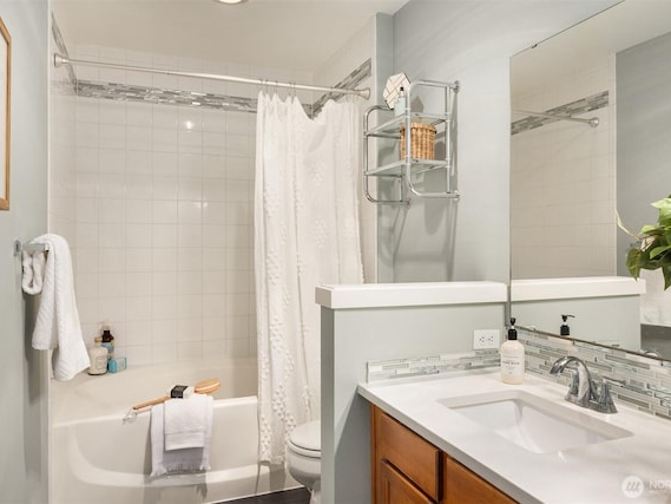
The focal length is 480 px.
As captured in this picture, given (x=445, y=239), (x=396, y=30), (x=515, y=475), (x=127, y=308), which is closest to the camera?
(x=515, y=475)

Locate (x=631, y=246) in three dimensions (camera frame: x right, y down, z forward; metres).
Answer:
(0.78, -0.02, 1.24)

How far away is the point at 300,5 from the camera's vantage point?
2.43 meters

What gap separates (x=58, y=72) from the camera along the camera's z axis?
234 cm

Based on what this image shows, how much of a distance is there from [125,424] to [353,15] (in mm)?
2334

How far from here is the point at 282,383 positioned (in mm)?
2370

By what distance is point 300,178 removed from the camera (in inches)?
94.7

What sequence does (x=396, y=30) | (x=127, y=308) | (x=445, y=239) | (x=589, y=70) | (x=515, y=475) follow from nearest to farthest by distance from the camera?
(x=515, y=475) < (x=589, y=70) < (x=445, y=239) < (x=396, y=30) < (x=127, y=308)

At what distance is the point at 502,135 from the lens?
175 cm

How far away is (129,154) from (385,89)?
1860 millimetres

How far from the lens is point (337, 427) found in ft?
5.03

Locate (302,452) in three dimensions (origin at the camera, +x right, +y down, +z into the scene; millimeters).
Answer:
(-140, 854, 2049)

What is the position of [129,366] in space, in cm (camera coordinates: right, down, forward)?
(-136, 76, 322)

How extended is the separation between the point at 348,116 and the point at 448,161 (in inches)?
30.0

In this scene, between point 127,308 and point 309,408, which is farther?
point 127,308

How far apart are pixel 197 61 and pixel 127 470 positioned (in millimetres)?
2561

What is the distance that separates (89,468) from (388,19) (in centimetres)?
265

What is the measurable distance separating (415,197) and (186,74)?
1.27 metres

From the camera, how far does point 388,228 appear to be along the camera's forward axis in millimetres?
2521

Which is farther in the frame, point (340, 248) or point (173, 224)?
point (173, 224)

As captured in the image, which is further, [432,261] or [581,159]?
[432,261]

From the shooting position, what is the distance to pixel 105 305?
3.18 metres

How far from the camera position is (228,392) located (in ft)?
10.9
